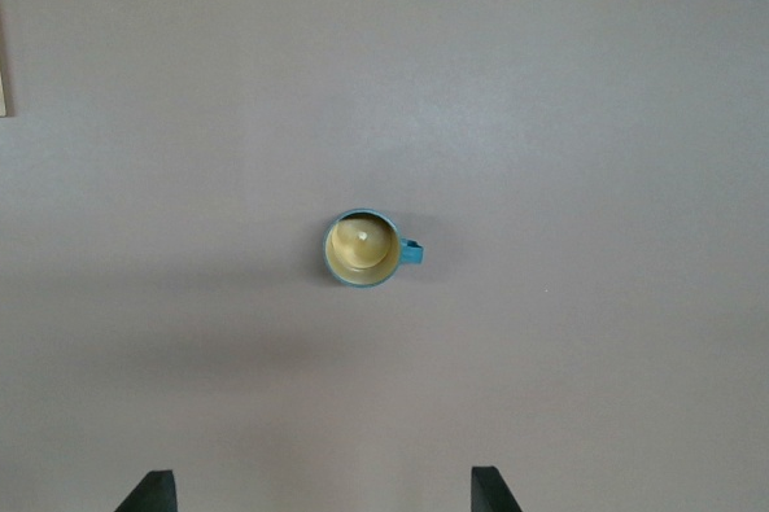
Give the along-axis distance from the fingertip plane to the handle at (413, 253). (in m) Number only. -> 0.428
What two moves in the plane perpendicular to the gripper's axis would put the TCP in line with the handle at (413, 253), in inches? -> 3.1 right; 2.3 up
